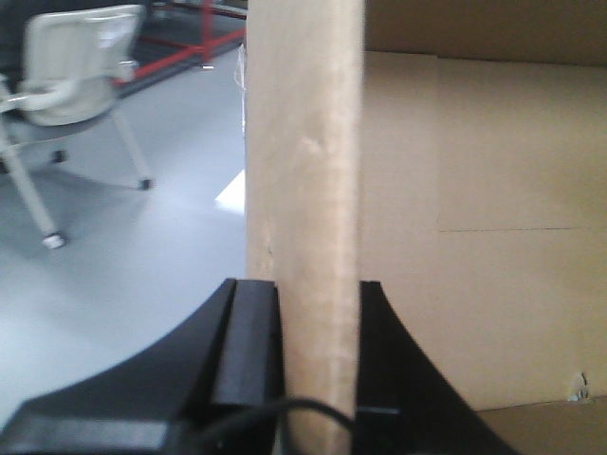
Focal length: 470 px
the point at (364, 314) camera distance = 3.8 inches
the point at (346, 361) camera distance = 3.0 inches
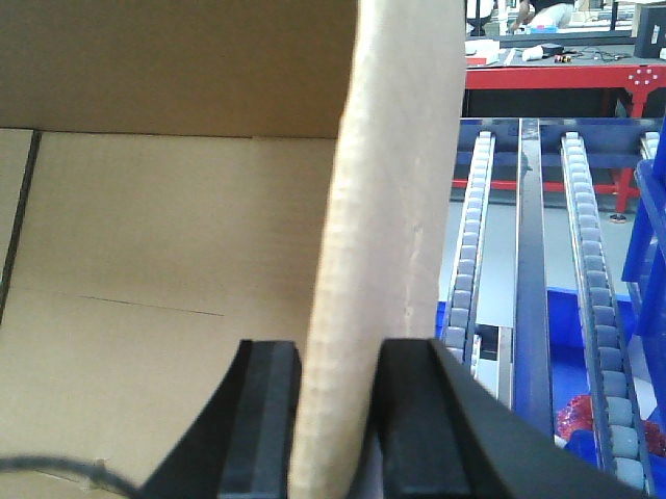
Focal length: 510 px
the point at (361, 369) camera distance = 3.4 inches
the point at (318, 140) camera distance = 13.5 inches
